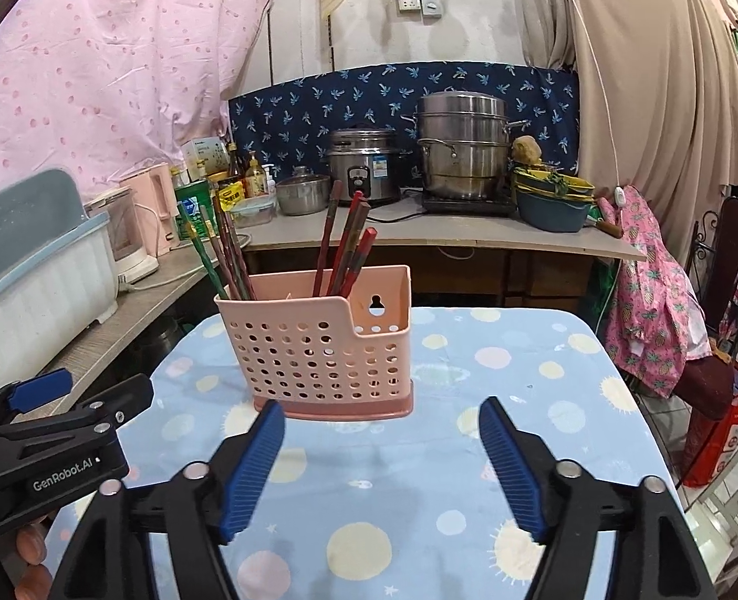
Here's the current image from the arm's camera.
How far back from the lens is point (652, 327) (inches)? Format: JSON Answer: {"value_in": 27}
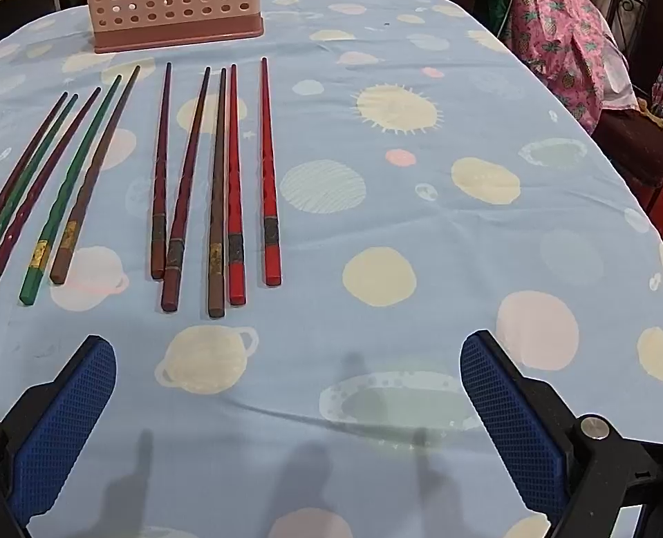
How far back from the lens is point (155, 333) (inches)? Format: JSON Answer: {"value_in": 7}
